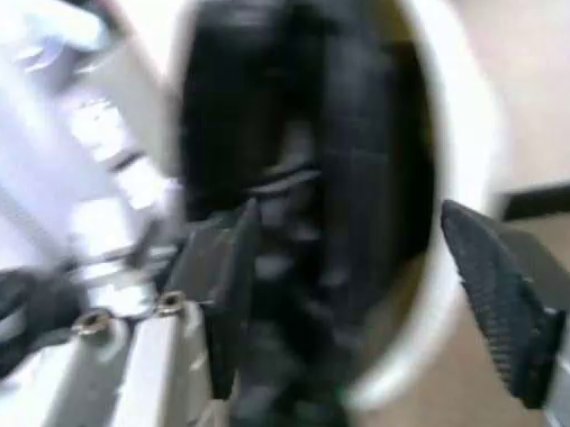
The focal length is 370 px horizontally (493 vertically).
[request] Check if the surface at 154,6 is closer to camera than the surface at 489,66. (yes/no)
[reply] No
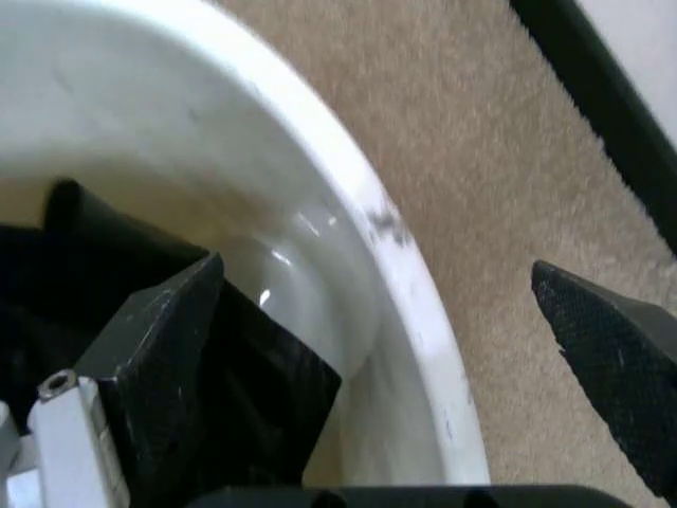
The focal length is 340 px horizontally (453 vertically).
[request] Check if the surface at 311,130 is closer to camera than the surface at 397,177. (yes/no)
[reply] Yes
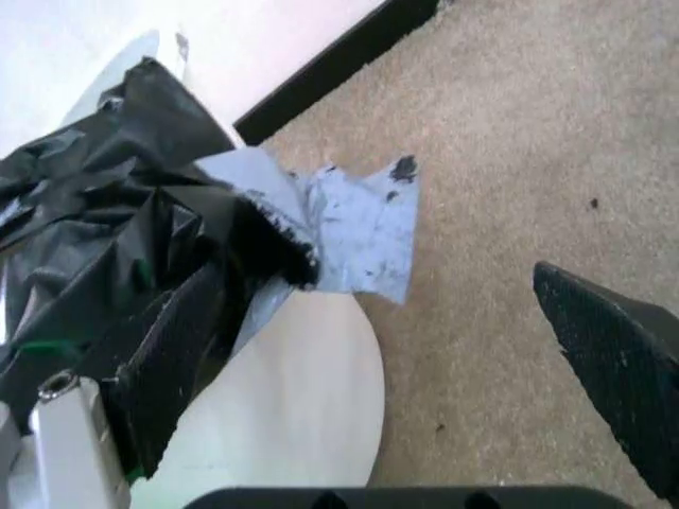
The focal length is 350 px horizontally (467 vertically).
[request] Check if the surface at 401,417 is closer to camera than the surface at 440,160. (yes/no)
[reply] Yes
